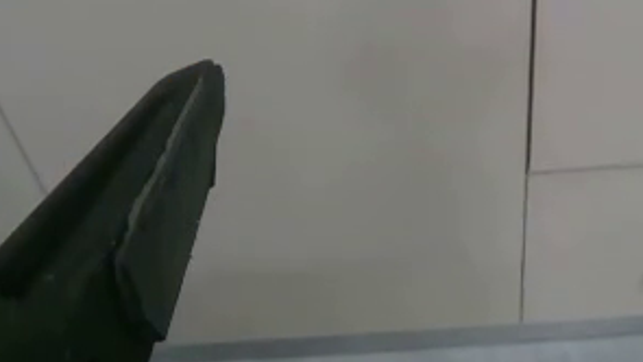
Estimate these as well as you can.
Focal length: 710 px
Give me the depth of the point at [447, 11].
Its depth is about 17.8 inches.
Which sits in front relative to the camera, the point at [356, 11] or the point at [463, 288]?
The point at [356, 11] is nearer.
Distance of the point at [452, 53] from the lens?
It's about 18.6 inches away.
Say the depth of the point at [367, 18].
Depth: 18.2 inches.
Can you estimate how far the point at [463, 288] is from the point at [598, 136]?
Estimated: 8.0 inches.
What distance separates the point at [598, 136] from the camera?
Roughly 20.0 inches.
At what distance from the camera does the point at [79, 3] appear?
Its depth is about 19.0 inches.
